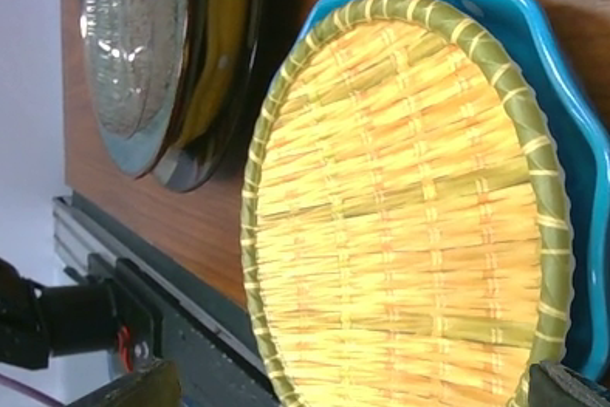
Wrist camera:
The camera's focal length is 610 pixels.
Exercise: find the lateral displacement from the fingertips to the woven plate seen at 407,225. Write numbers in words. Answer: Twenty millimetres right.
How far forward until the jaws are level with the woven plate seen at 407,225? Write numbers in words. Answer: Seventy-seven millimetres.
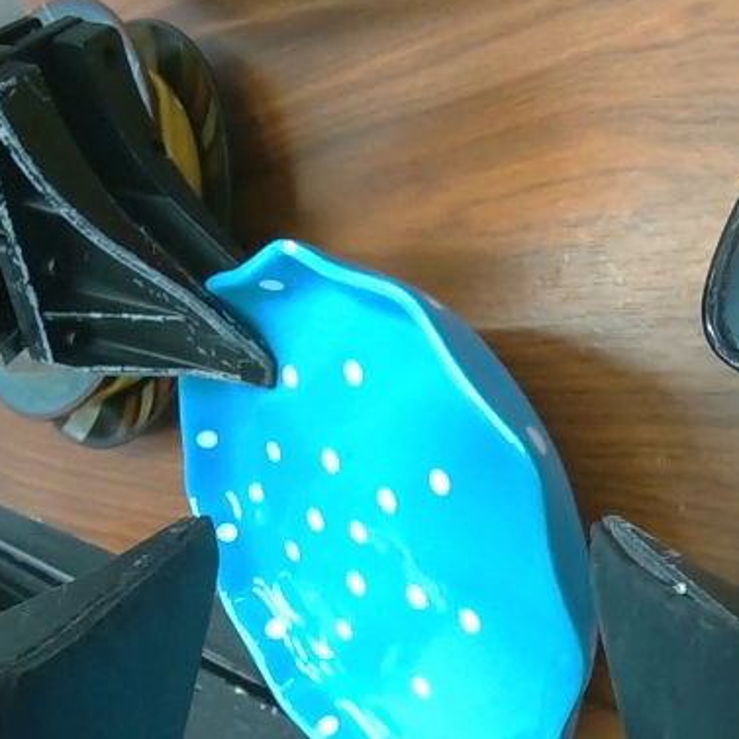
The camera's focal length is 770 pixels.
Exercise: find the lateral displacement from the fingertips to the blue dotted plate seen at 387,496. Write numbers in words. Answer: Five millimetres left.
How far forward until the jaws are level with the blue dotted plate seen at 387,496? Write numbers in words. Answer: Sixty-five millimetres.
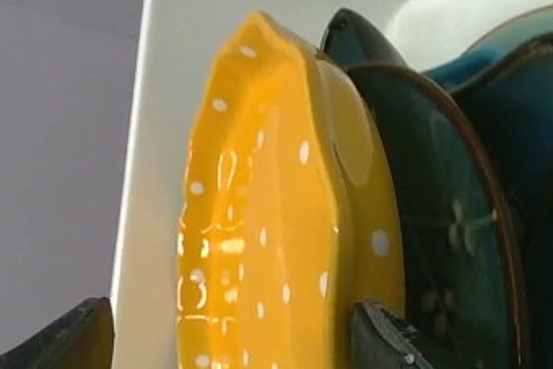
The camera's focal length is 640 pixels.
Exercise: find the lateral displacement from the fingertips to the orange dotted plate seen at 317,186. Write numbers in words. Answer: Twenty-three millimetres right.
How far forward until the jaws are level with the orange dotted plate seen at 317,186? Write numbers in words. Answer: Thirty-two millimetres.
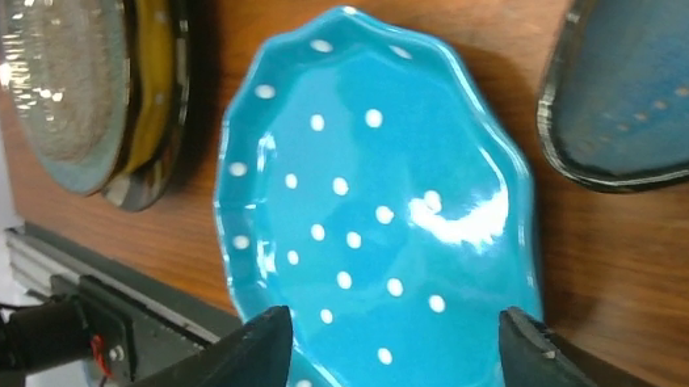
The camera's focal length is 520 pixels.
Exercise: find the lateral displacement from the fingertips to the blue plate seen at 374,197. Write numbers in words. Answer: Nine millimetres left.
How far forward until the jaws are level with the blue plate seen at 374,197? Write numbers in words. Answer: Eighty-five millimetres.
